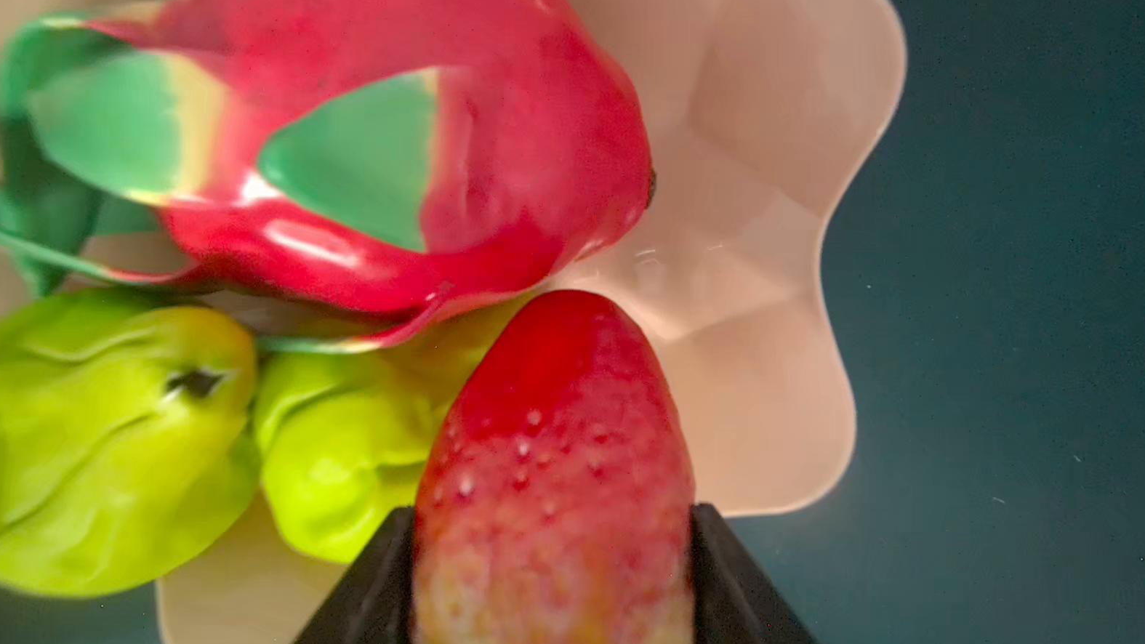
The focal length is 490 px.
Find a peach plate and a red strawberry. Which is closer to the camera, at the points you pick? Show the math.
Peach plate: pixel (723, 275), depth ≈ 15.6 cm
Red strawberry: pixel (553, 501), depth ≈ 8.0 cm
Comparison: 8.0 < 15.6
Closer: red strawberry
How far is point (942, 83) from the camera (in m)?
0.177
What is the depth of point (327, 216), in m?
0.079
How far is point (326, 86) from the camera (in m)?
0.080
